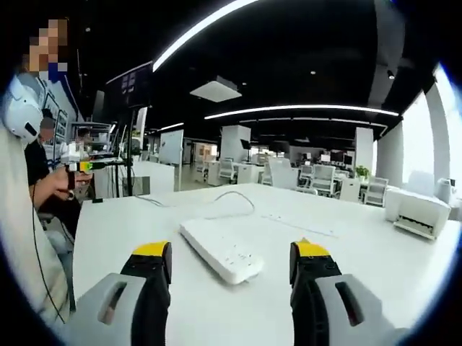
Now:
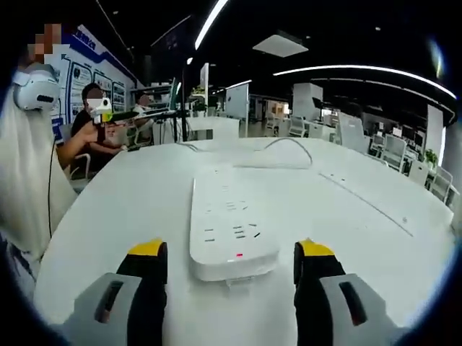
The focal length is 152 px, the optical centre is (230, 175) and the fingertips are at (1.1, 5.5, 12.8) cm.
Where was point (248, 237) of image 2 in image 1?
[247, 257]
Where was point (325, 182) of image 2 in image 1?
[268, 222]
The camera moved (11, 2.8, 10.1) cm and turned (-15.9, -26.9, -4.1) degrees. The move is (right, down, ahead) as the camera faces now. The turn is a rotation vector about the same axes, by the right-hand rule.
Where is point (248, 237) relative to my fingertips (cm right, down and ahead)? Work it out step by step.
Match in image 1: (247, 257)
Lens distortion: significant, but it mostly cancels in the depth
Corrected for the turn = (247, 257) rotated by (15.9, 26.9, 4.1) degrees = (318, 220)
Parallax in x = 318 - 248 = 70 px
Pixels from centre = 318 - 230 = 88 px
Depth = (focal length * move right - pixels from centre * move ahead) / parallax = (152 * 11 - 88 * 10.1) / 70 = (1672 - 888.8) / 70 = 783.2 / 70 = 11.2 cm
Right of the camera ≈ 1.4 cm
Down from the camera ≈ 4.9 cm
Offset = (right, down, depth) - fingertips = (1.4, 4.9, 11.2) - (1.1, 5.5, 12.8) = (0.3, -0.6, -1.6) cm
If I closed now, would that point be between the fingertips? yes
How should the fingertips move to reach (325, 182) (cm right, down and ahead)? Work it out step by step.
Match in image 1: (268, 222)
Lens distortion: too large to triangulate
Depth by eye ≈ 29.2 cm
Right of the camera ≈ 21.0 cm
Down from the camera ≈ 1.6 cm
Offset = (right, down, depth) - fingertips = (21.0, 1.6, 29.2) - (1.1, 5.5, 12.8) = (19.9, -3.9, 16.4) cm
If I closed now, would that point be between the fingertips? no
